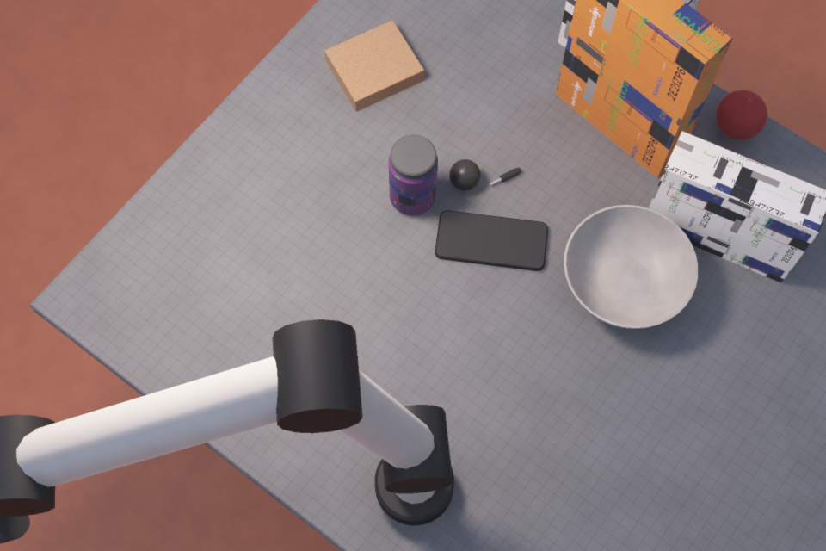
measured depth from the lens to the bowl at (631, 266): 1.60m
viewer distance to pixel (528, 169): 1.66m
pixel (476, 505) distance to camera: 1.48m
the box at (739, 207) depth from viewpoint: 1.48m
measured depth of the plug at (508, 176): 1.65m
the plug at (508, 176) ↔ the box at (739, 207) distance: 0.32m
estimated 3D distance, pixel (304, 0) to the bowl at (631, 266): 1.41m
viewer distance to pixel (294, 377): 1.03m
